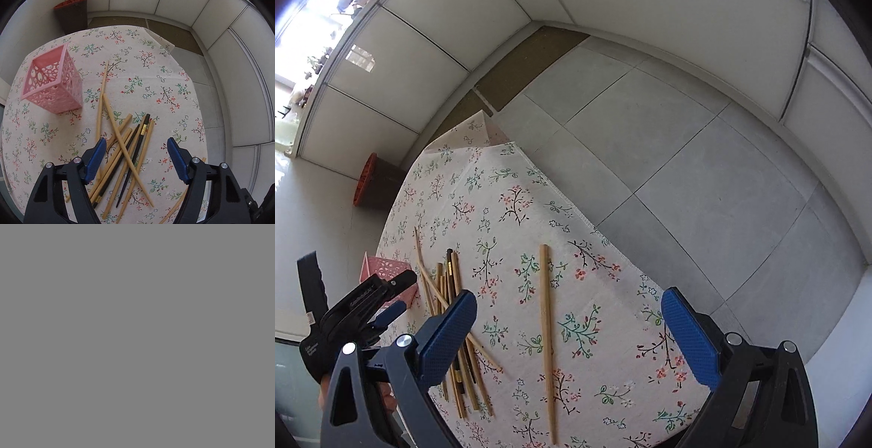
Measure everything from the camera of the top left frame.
**Give me the direct distance from point (x=63, y=184) to the pink basket at (x=51, y=86).**
18.8 centimetres

**Give me the direct distance from point (x=76, y=83) to point (x=138, y=39).**
20.6 centimetres

**Give me the direct distance from point (x=115, y=146) to point (x=173, y=108).**
13.8 centimetres

**Give me the direct distance from point (x=122, y=161) to point (x=140, y=76).**
17.4 centimetres

